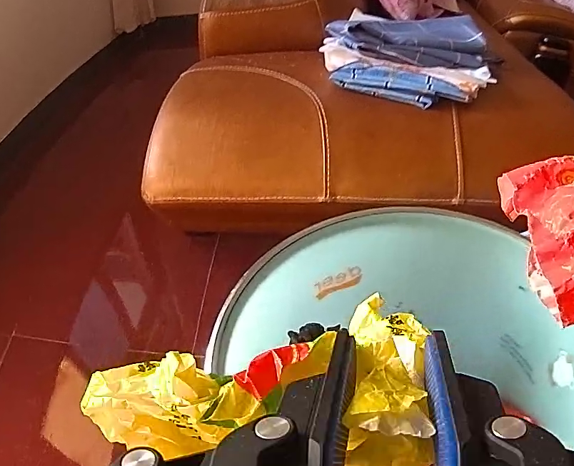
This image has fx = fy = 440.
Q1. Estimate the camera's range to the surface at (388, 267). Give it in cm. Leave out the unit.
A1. 29.9

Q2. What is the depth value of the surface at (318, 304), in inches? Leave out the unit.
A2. 11.6

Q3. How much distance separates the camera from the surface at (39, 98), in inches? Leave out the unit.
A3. 65.3

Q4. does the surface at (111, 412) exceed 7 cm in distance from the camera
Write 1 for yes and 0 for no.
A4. 1

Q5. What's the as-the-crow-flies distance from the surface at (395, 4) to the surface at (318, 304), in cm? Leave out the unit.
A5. 123.2

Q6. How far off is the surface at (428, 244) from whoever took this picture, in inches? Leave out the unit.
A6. 11.1

